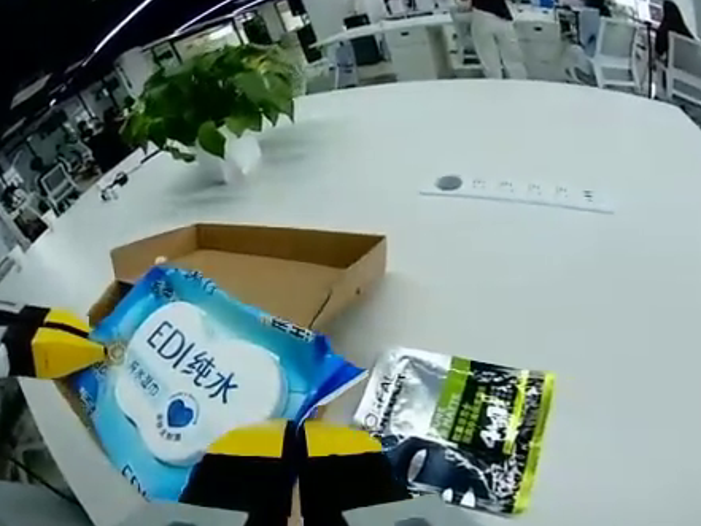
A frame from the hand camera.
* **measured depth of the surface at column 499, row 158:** 0.488 m.
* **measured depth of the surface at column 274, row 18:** 4.675 m.
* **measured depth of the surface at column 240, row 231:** 0.426 m.
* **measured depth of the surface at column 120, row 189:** 0.979 m.
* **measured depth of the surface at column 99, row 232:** 0.745 m.
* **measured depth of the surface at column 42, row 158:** 3.819 m.
